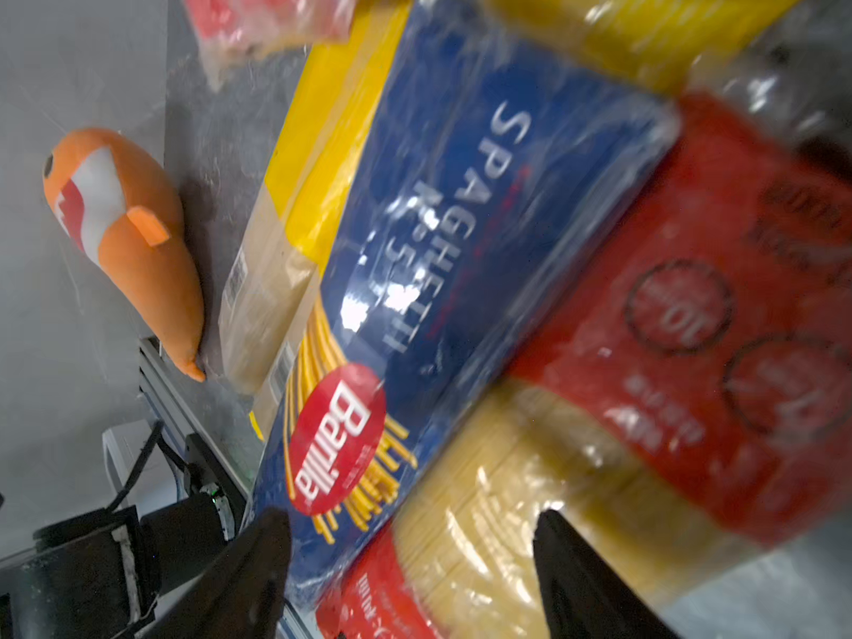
Counting pixel columns from the left edge, does the red-ended packet located at (722, 391) sit in a lower-numbered column than the orange plush toy located at (111, 196)?
a: yes b: no
b
In a depth image where larger numbers mean farther from the camera, which would have the smaller value, the red-ended packet located at (722, 391) or the orange plush toy located at (111, 196)?
a: the red-ended packet b: the orange plush toy
a
If I nudge the orange plush toy located at (111, 196) away from the red-ended packet located at (722, 391), which way does it travel in the photo, right or left?
a: right b: left
b
